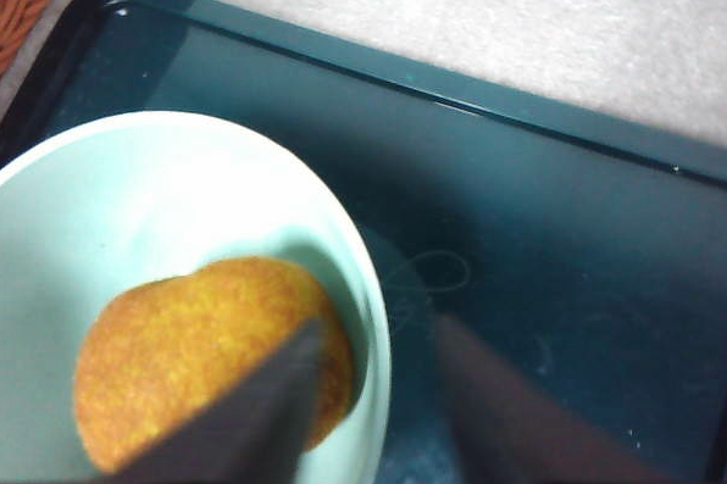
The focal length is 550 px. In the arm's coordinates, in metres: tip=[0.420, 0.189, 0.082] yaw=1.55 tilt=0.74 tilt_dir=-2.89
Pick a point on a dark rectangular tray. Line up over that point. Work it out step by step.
Dark rectangular tray: at (588, 237)
Where the gripper would land: (381, 334)
Error right in the picture: about 0.052 m
Error up in the picture: about 0.032 m
Picture right, in the arm's axes = (cos(yaw), sin(yaw)) = (cos(1.55), sin(1.55)) = (0.021, 1.000)
Picture up, in the arm's axes = (-sin(yaw), cos(yaw)) = (-1.000, 0.021)
Move = error right * picture right + error up * picture up = 0.052 * (0.021, 1.000) + 0.032 * (-1.000, 0.021) = (-0.031, 0.053) m
New position = tip + move = (0.420, 0.189) + (-0.031, 0.053) = (0.389, 0.242) m
Distance to move = sqrt((-0.031)^2 + 0.053^2) = 0.061 m
Lined up before moving (within 0.02 m)? 0.061 >= 0.02, so no
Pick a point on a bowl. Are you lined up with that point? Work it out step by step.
Bowl: at (127, 200)
Where the gripper would land: (381, 334)
Error right in the picture: about -0.075 m
Error up in the picture: about 0.039 m
Picture right, in the arm's axes = (cos(yaw), sin(yaw)) = (cos(1.55), sin(1.55)) = (0.021, 1.000)
Picture up, in the arm's axes = (-sin(yaw), cos(yaw)) = (-1.000, 0.021)
Move = error right * picture right + error up * picture up = -0.075 * (0.021, 1.000) + 0.039 * (-1.000, 0.021) = (-0.041, -0.074) m
New position = tip + move = (0.420, 0.189) + (-0.041, -0.074) = (0.379, 0.115) m
Distance to move = sqrt((-0.041)^2 + (-0.074)^2) = 0.085 m
Lined up (within 0.02 m)? 0.085 >= 0.02, so no
